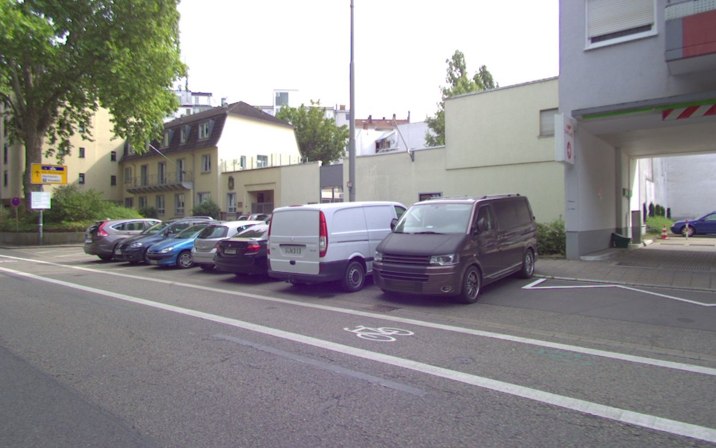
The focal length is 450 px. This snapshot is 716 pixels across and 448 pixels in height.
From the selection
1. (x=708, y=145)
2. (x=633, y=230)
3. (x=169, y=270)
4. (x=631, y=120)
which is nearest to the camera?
(x=631, y=120)

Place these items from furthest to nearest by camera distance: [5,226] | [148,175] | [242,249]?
[148,175]
[5,226]
[242,249]

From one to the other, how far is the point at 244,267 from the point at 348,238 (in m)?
2.92

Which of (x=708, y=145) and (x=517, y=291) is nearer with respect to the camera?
(x=517, y=291)

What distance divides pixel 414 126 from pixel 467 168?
39.8 metres

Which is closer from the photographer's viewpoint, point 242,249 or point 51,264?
point 242,249

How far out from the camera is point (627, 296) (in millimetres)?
8420

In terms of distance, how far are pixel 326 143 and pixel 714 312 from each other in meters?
45.1

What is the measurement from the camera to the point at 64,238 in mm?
27480

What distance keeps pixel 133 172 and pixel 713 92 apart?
4927 centimetres

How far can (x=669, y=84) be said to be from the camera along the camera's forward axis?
37.8 feet

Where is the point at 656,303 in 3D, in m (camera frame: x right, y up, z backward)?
(4.87, -1.26, -7.78)

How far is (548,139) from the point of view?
22.1 m

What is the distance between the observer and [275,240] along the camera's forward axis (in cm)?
968

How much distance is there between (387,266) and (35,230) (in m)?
28.6

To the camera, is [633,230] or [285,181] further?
[285,181]

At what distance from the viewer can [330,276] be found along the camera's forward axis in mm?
8965

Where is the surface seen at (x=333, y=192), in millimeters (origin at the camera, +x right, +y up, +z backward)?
(-1742, 2096, -30867)

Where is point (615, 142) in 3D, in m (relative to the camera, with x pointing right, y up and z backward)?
(9.13, 2.82, -16.58)

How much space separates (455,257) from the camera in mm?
7982

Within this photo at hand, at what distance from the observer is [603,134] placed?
14.7 metres

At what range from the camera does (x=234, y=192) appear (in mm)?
37468

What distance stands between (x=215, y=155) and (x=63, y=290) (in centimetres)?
3008
